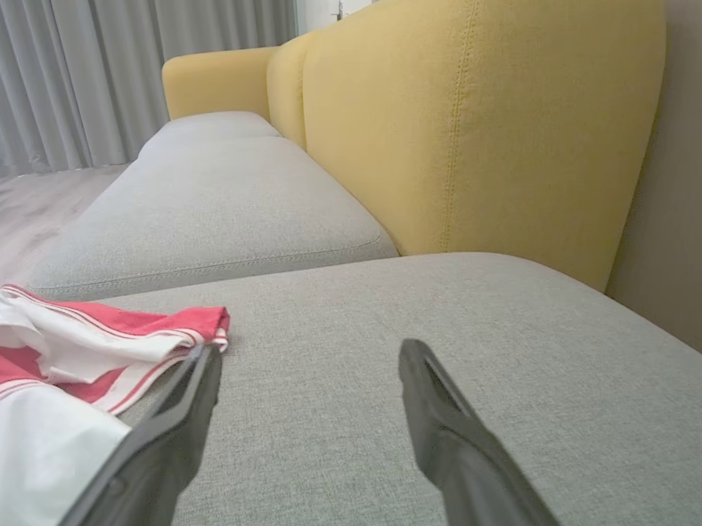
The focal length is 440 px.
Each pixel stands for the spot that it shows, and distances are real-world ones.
Straight-line distance, the point at x=379, y=384 to the point at x=213, y=44? 3.684 m
So how far away from us is the point at x=201, y=104 in this picture? 2.715 m
The point at x=269, y=317 and the point at x=14, y=8: distance? 3.825 m
If I drew a straight line from the point at x=614, y=75 to the point at x=201, y=104, how long would it be? 2.562 m
Is the gap between the camera and the point at x=14, y=8 smaller than 7 m? Yes or no? Yes
Distance of the point at x=614, y=75 from the lens? 0.589 m
Compute the depth of the point at x=213, y=44 in camera coordinates. 3.379 m
Order the point at x=379, y=384 and the point at x=123, y=305 by distance to the camera: which is closest? The point at x=379, y=384
